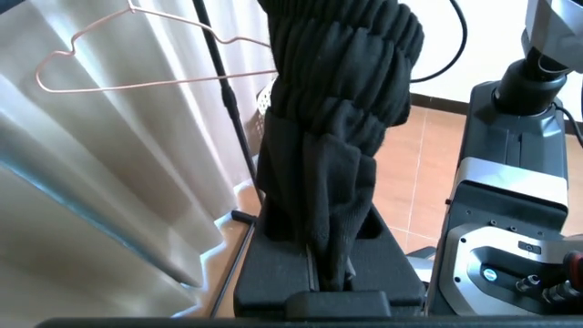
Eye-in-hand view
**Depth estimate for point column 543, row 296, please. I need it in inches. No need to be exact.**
The distance between the lens and point column 543, row 296 is 15 in.

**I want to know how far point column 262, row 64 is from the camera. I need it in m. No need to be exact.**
The camera is separated from point column 262, row 64 by 1.12 m.

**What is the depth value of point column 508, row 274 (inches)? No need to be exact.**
Point column 508, row 274 lies at roughly 16 in from the camera.

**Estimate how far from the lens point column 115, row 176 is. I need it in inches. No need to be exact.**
Point column 115, row 176 has a depth from the camera of 28 in.

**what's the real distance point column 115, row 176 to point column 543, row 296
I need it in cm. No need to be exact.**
Point column 115, row 176 and point column 543, row 296 are 85 cm apart.

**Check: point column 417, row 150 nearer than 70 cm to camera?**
nope

